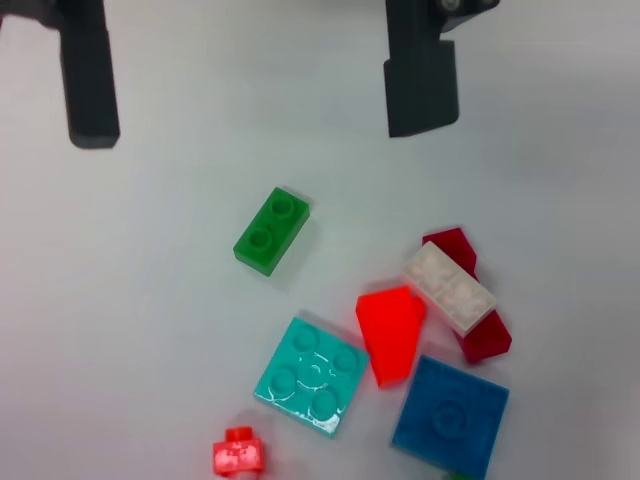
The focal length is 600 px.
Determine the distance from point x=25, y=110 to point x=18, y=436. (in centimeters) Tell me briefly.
13.5 cm or so.
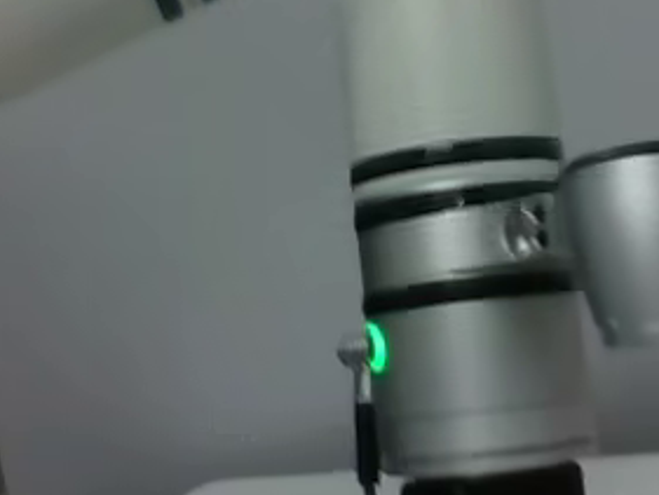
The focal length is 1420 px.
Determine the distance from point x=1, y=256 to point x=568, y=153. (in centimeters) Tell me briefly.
30.7 cm or so.
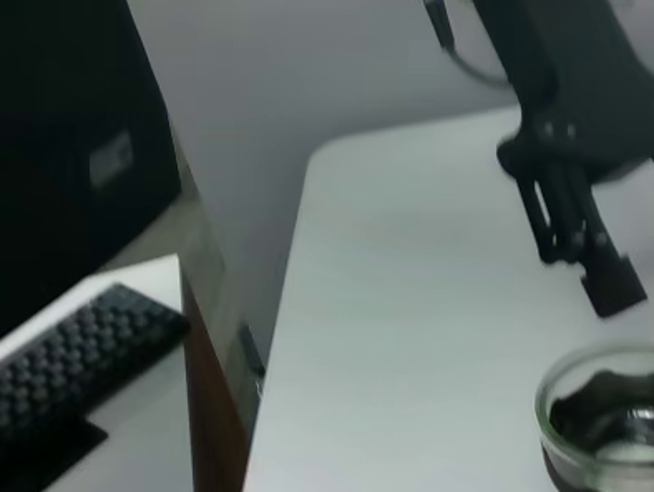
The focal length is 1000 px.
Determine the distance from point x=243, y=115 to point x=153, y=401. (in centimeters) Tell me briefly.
26.2 cm or so.
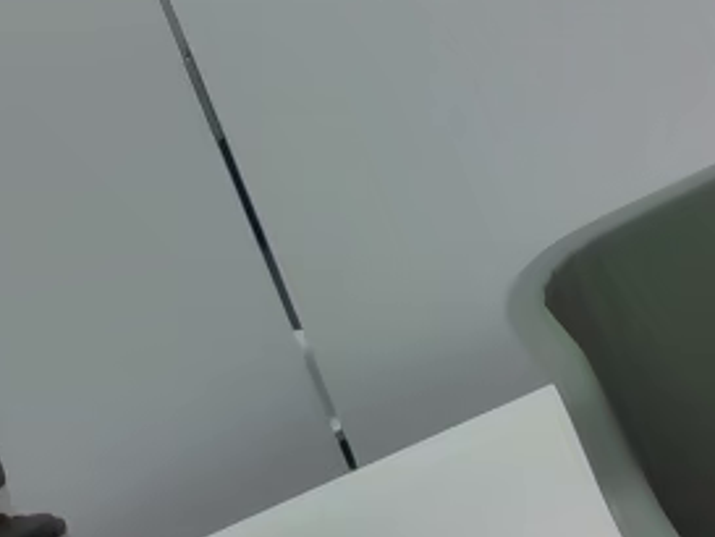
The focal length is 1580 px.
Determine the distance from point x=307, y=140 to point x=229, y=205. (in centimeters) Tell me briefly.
5.0 cm or so.
